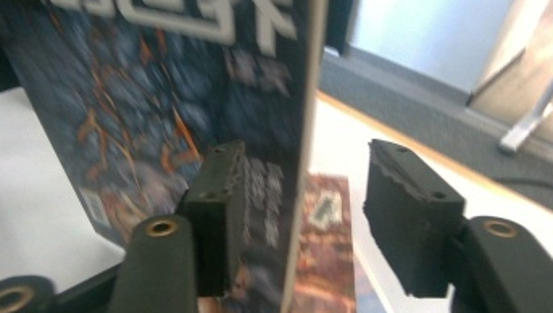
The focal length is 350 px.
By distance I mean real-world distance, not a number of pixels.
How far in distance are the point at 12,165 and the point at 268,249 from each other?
0.370 metres

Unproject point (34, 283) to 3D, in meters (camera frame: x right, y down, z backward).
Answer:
(-0.041, 0.021, -0.059)

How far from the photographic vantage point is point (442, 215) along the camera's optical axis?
0.233 feet

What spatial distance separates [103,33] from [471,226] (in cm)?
16.4

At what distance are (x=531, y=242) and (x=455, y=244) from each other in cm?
1.3

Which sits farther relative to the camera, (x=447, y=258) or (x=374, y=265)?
(x=374, y=265)

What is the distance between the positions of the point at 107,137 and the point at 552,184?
1655 mm

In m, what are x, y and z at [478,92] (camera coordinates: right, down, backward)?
(1.025, -0.325, -1.765)

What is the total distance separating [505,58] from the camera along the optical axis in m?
1.854

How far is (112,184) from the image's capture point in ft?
0.793

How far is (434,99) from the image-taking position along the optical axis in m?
1.769

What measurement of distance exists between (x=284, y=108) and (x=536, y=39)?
117.39 inches

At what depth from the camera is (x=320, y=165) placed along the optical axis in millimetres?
422

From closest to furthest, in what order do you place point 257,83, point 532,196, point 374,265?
point 257,83 < point 374,265 < point 532,196

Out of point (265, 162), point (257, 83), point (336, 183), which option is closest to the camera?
point (257, 83)

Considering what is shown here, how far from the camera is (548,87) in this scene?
1.569m

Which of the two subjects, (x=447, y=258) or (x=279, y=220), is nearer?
(x=447, y=258)

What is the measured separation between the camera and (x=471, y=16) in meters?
1.522

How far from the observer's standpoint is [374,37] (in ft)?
6.258

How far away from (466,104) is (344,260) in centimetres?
171.4

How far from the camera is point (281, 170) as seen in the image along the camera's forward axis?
0.512ft

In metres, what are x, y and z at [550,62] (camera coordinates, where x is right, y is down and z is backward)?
(1.711, -0.590, -2.154)

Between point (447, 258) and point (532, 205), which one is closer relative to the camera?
point (447, 258)
